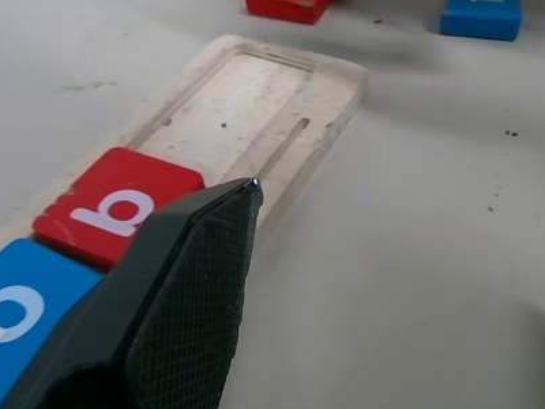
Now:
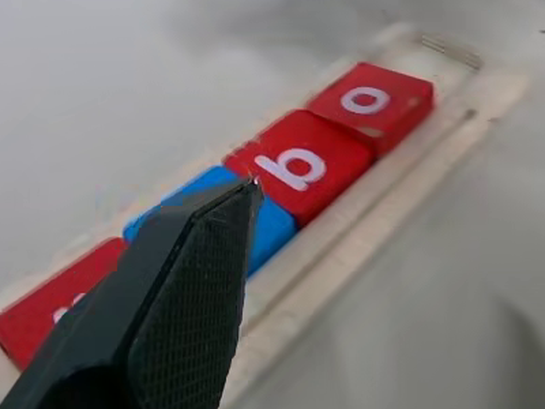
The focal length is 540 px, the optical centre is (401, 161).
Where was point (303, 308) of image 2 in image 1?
hidden
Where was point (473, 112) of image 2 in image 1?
[307, 121]
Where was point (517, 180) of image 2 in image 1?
[361, 182]
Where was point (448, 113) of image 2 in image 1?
[283, 126]
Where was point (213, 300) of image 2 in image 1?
on the gripper
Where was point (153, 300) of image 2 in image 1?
on the gripper
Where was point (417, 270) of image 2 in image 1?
[265, 300]
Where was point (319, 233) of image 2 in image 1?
hidden
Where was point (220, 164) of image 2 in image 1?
[29, 231]
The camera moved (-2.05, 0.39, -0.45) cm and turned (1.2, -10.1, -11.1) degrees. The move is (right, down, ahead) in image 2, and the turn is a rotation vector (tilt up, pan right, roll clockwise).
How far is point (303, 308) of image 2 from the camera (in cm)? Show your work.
Same point in image 1: hidden, so can't triangulate
Depth ~ 13.0 cm
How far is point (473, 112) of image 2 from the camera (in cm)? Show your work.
Same point in image 1: (307, 121)
Lens distortion: small
Corrected for the turn = (307, 121) rotated by (-1.2, 10.1, 11.1) degrees = (411, 125)
Parallax in x = 411 - 473 = -62 px
Pixels from centre = 411 - 401 = 10 px
Depth = (focal length * move right - pixels from centre * move ahead) / parallax = (540 * (-2.05) - 10 * (-0.45)) / (-62) = (-1107 - (-4.5)) / (-62) = -1102.5 / (-62) = 17.8 cm
